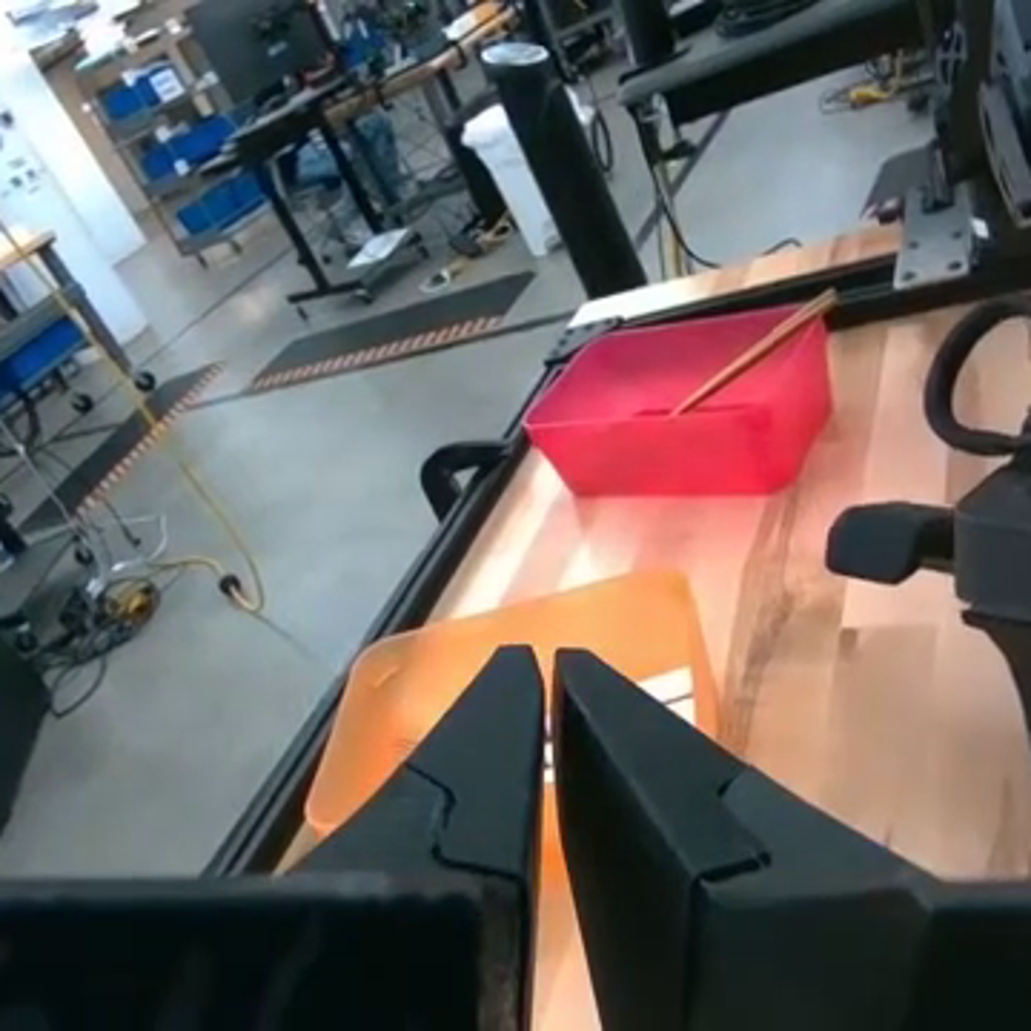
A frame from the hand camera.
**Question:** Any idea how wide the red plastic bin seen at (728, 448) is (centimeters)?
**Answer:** Roughly 20.2 cm

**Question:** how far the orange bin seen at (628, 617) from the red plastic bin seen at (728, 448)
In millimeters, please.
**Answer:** Roughly 157 mm

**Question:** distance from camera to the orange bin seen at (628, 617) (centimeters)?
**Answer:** Roughly 46.9 cm

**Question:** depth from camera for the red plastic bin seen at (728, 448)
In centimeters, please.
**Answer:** Roughly 56.7 cm

